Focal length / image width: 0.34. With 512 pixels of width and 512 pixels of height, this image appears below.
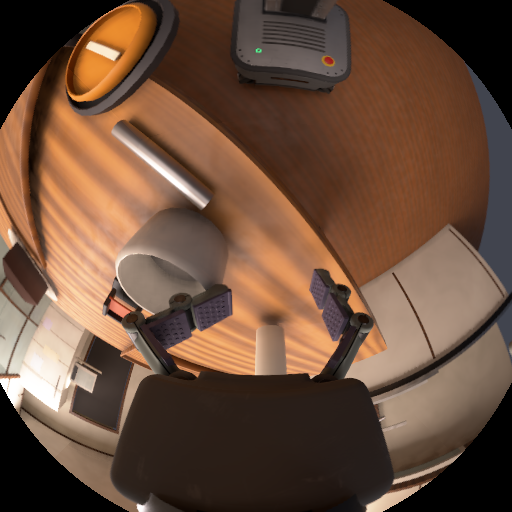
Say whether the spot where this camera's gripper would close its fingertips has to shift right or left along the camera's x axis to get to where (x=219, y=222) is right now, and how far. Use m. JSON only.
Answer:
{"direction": "left", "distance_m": 0.029}

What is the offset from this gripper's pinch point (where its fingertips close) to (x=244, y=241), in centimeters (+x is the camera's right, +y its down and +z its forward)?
(-0.9, -3.3, 1.3)

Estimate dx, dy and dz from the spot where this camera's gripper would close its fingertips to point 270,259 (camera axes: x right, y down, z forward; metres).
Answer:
(0.015, -0.017, 0.026)

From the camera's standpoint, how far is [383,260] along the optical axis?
1.12m

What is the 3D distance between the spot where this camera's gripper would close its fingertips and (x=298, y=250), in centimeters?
5.1

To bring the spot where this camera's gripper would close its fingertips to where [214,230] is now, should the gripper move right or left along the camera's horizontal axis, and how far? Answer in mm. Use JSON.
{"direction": "left", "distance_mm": 33}

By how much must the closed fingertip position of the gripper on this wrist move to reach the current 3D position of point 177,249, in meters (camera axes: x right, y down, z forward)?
(-0.047, -0.024, -0.041)

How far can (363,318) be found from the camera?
0.08 metres

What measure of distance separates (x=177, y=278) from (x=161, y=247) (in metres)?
0.10

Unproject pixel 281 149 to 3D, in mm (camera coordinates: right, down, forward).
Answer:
(121, -504, 701)

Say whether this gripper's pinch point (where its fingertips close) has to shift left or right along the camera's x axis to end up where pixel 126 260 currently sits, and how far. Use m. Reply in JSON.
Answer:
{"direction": "left", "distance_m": 0.111}

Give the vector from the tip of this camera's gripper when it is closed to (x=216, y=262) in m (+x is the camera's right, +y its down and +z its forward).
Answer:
(-0.028, -0.016, -0.014)

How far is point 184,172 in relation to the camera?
4.00 inches

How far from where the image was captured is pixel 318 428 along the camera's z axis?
0.085 feet

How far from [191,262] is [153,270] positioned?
0.318 ft

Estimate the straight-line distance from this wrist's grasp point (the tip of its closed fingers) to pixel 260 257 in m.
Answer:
0.03

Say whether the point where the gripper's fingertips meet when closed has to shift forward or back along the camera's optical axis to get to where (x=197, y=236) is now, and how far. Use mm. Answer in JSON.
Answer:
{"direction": "back", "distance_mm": 22}

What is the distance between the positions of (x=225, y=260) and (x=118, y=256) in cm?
8.8

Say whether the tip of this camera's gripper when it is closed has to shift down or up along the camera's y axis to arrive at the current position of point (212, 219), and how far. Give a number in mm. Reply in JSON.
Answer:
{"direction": "up", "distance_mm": 51}

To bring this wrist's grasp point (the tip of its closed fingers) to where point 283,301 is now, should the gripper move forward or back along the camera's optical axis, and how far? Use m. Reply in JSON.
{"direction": "forward", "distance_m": 0.069}
